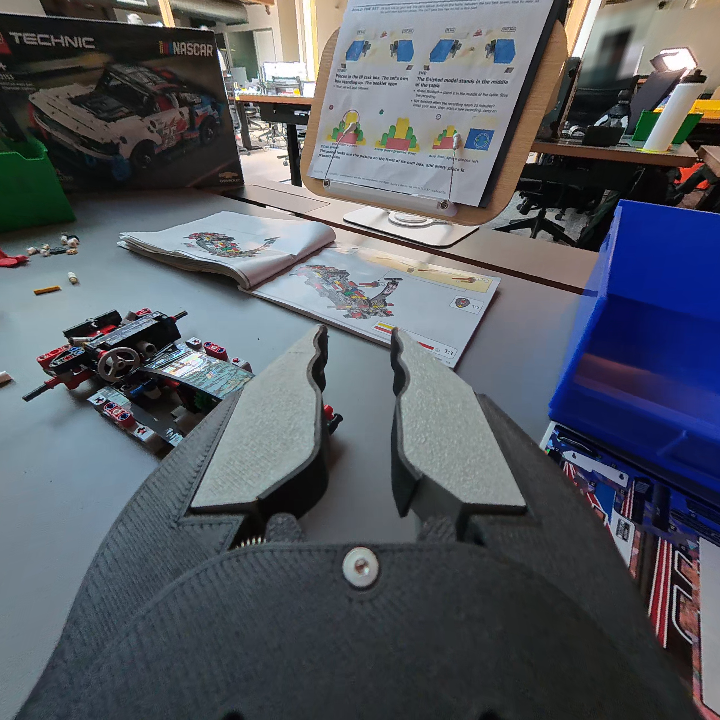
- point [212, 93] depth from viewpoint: 0.635 m
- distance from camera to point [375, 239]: 0.504 m
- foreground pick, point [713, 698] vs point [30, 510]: point [713, 698]
